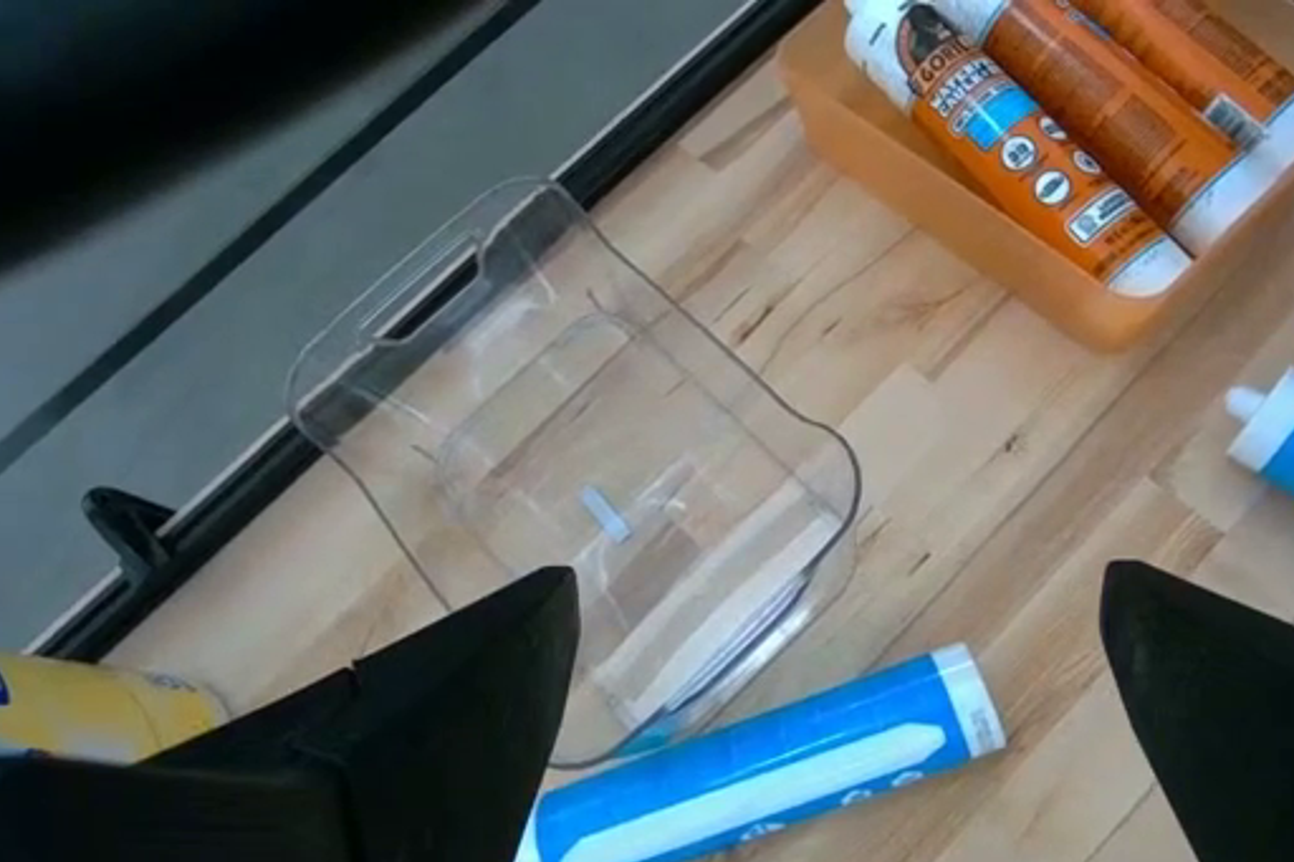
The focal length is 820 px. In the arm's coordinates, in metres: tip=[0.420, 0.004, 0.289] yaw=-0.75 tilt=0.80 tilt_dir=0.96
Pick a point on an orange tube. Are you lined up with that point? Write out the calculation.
Orange tube: at (936, 77)
Where the gripper would land if lowered vertically: (885, 768)
Error right in the picture ≈ 0.046 m
Error up in the picture ≈ 0.329 m
Picture right, in the arm's axes = (cos(yaw), sin(yaw)) = (cos(-0.75), sin(-0.75)) = (0.732, -0.682)
Picture up, in the arm's axes = (-sin(yaw), cos(yaw)) = (0.682, 0.732)
Move = error right · picture right + error up · picture up = 0.046 · (0.732, -0.682) + 0.329 · (0.682, 0.732) = (0.258, 0.209) m
Target = tip + move = (0.420, 0.004) + (0.258, 0.209) = (0.678, 0.213) m
Length of the move = √(0.258² + 0.209²) = 0.332 m
Lined up (within 0.02 m)? 0.332 ≥ 0.02, so no
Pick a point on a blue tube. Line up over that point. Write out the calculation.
Blue tube: at (893, 729)
Where the gripper would land if lowered vertically: (885, 768)
Error right in the picture ≈ 0.004 m
Error up in the picture ≈ 0.015 m
Picture right, in the arm's axes = (cos(yaw), sin(yaw)) = (cos(-0.75), sin(-0.75)) = (0.732, -0.682)
Picture up, in the arm's axes = (-sin(yaw), cos(yaw)) = (0.682, 0.732)
Move = error right · picture right + error up · picture up = 0.004 · (0.732, -0.682) + 0.015 · (0.682, 0.732) = (0.013, 0.008) m
Target = tip + move = (0.420, 0.004) + (0.013, 0.008) = (0.433, 0.012) m
Length of the move = √(0.013² + 0.008²) = 0.015 m
Lined up to begin with (within 0.02 m)? 0.015 < 0.02, so yes
